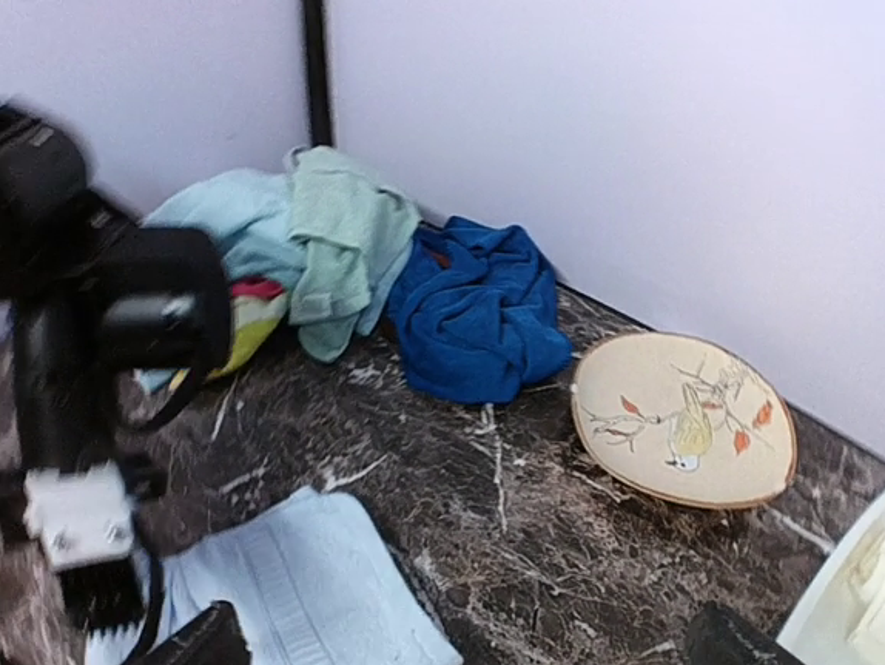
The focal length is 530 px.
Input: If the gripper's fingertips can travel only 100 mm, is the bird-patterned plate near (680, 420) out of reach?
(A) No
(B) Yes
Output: B
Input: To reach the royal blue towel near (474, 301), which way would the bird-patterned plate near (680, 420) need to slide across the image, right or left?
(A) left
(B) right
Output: A
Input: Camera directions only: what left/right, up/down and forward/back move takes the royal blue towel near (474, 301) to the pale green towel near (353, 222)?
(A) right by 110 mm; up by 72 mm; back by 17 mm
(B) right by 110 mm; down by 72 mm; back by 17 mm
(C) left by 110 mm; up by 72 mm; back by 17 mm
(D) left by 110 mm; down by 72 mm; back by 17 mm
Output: C
